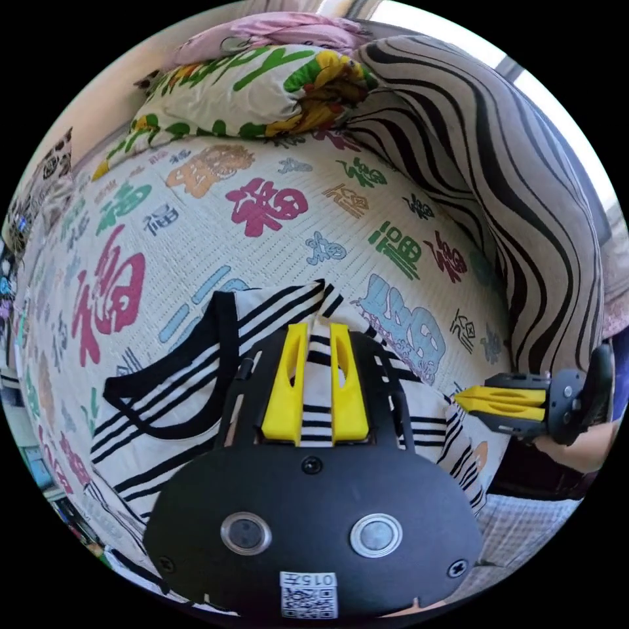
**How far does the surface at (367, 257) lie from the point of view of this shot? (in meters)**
0.317 m.

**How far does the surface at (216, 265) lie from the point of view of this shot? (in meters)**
0.262 m.

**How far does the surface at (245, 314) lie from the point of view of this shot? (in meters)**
0.239 m.

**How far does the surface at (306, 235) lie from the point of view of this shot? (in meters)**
0.303 m.

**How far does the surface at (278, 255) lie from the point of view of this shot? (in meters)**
0.285 m.

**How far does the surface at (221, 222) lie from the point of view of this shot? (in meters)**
0.281 m.

